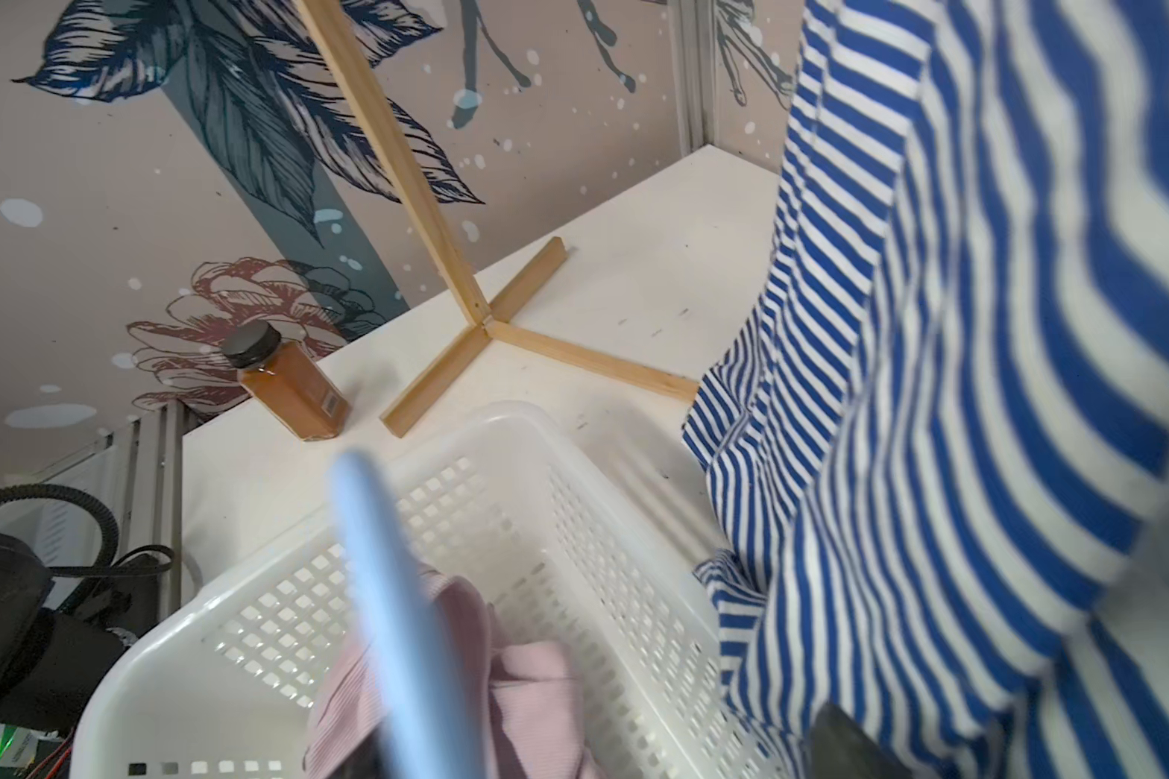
**Considering only the image's vertical axis, to reach the spice jar, which way does the white perforated basket at (x=187, y=777) need to move?**
Up

**The white perforated basket at (x=187, y=777) stays put; to reach it, must the spice jar move farther from the camera or closer to it?**
Closer

**Would you say the spice jar is narrower than 1 in? (yes/no)**
No

